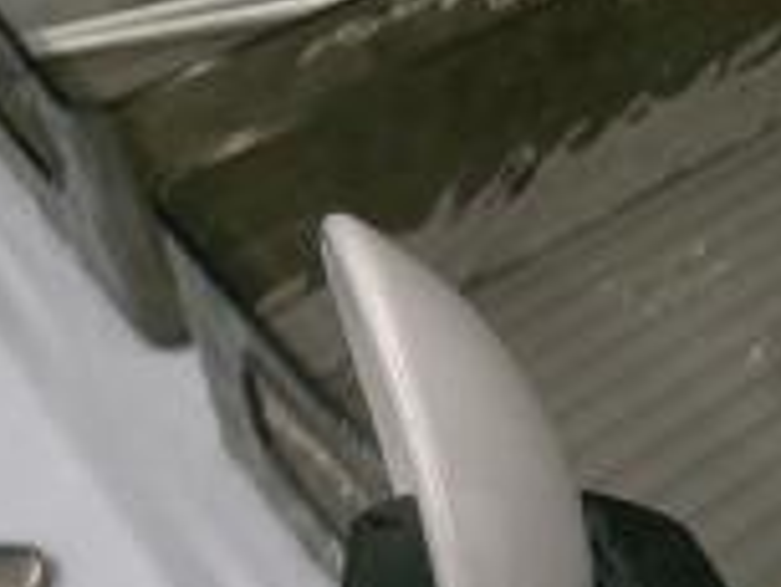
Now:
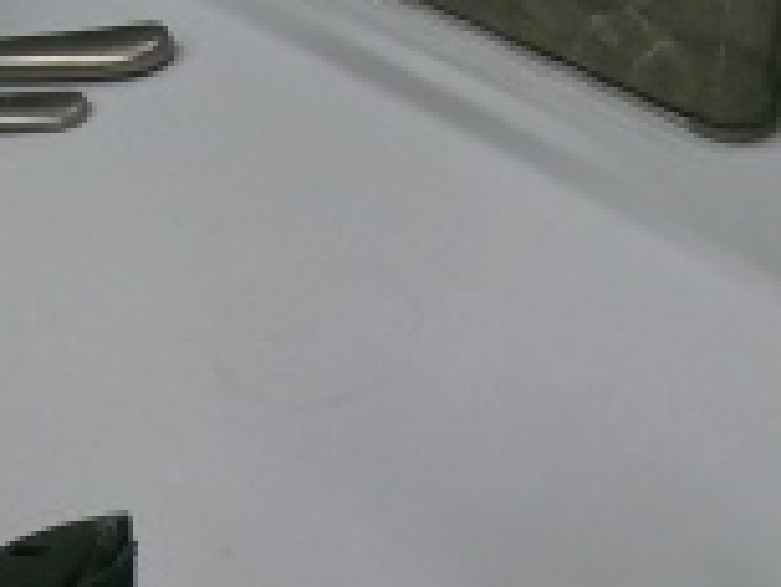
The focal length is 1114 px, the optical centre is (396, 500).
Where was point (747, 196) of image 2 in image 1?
out of view
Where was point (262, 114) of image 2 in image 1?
out of view
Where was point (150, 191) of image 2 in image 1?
out of view
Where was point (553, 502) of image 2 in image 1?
out of view
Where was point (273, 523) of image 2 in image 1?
out of view
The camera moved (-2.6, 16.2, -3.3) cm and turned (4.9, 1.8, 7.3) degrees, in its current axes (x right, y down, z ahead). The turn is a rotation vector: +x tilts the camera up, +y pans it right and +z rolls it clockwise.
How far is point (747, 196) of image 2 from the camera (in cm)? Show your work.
Same point in image 1: out of view, so can't triangulate
Estimated depth ≈ 21.8 cm
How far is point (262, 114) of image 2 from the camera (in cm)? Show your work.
Same point in image 1: out of view, so can't triangulate
Estimated depth ≈ 25.5 cm
